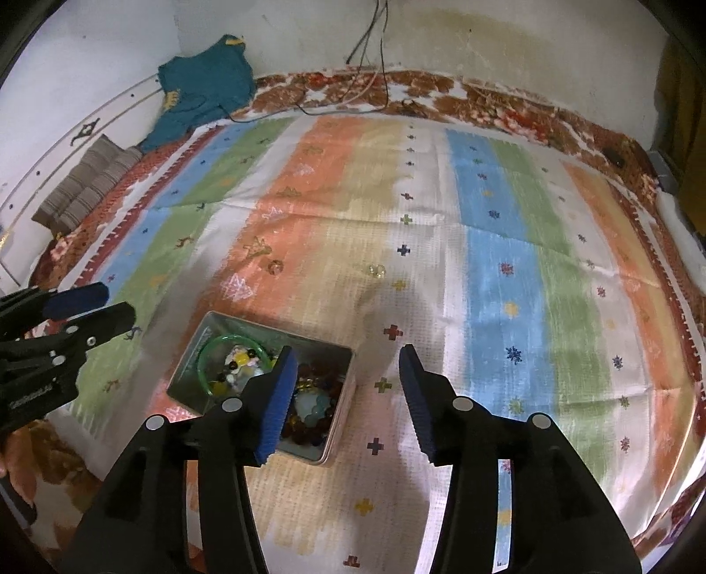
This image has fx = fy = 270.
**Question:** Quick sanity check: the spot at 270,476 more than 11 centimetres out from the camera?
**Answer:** yes

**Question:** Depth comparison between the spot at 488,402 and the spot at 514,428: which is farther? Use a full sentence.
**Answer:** Between the spot at 488,402 and the spot at 514,428, the more distant from the lens is the spot at 488,402.

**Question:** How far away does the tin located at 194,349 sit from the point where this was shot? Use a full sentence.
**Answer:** Seen from the camera, the tin located at 194,349 lies at a depth of 20.8 centimetres.

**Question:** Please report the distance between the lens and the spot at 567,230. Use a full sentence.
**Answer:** Seen from the camera, the spot at 567,230 lies at a depth of 36.0 centimetres.

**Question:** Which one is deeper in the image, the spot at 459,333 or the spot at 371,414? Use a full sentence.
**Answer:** In this photo, of the spot at 371,414 and the spot at 459,333, the more distant one is the spot at 459,333.

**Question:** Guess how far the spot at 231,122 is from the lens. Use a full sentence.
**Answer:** The spot at 231,122 appears at a camera distance of 65.8 centimetres.

